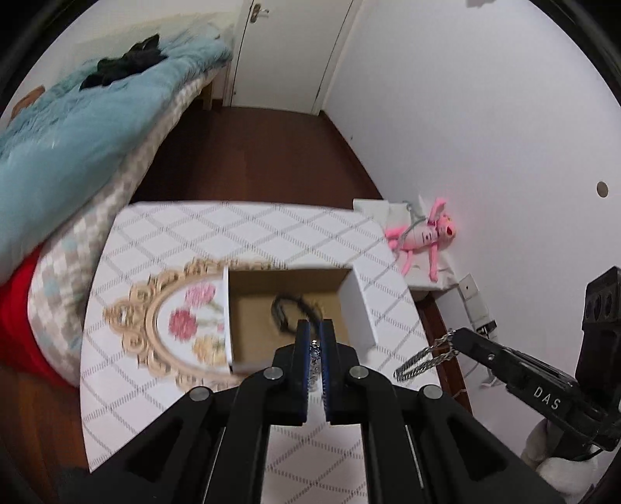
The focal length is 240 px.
nearest pick (the open white cardboard box at (359,306), the pink plush toy at (423,240)): the open white cardboard box
the gold floral medallion at (170,326) to the white diamond-pattern cloth at (248,233) straight line: 207 millimeters
dist the open white cardboard box at (359,306) to the pink plush toy at (423,240): 660 millimeters
the white diamond-pattern cloth at (248,233) z distance from camera: 408 millimeters
depth at the gold floral medallion at (170,326): 279 millimeters
depth excess of the surface at (461,273) over the surface at (423,399): 733 millimeters
farther from camera (the surface at (326,276) vs the surface at (490,323)): the surface at (490,323)
estimated depth of the surface at (181,197): 991 millimeters
